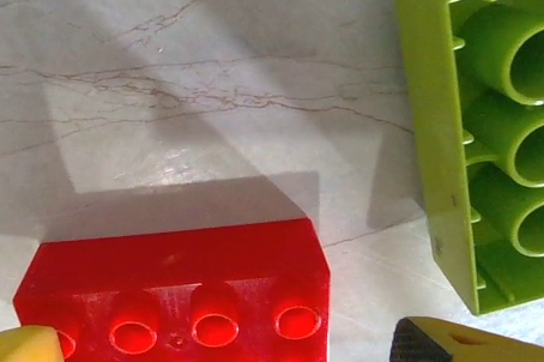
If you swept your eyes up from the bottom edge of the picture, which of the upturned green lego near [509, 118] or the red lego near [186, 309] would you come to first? the red lego
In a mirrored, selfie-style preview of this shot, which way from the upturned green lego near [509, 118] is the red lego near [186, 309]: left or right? right
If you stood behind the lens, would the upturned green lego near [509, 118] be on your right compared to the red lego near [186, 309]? yes
